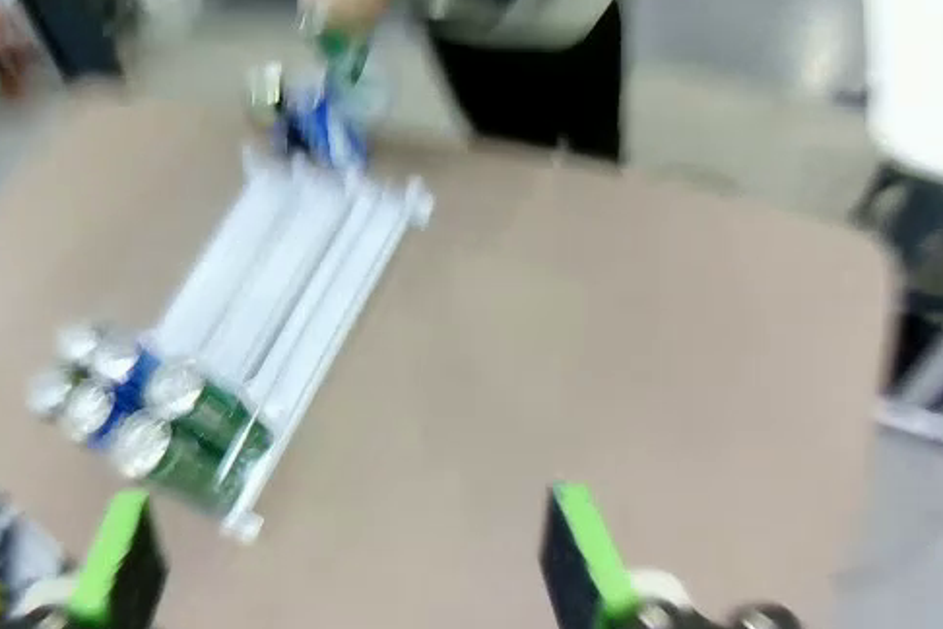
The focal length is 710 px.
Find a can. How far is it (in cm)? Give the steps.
Location: (204, 408)
Edge pixels: (194, 435), (226, 389)
Apparent size = sqrt((226 - 194)**2 + (435 - 389)**2) = 56 px
Real size ~ 4.6 cm
Depth = focal length * real size / apparent size = 710 * 4.6 / 56 = 58.3 cm
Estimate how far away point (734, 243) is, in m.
0.590
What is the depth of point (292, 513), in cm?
60.0
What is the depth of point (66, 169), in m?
0.997
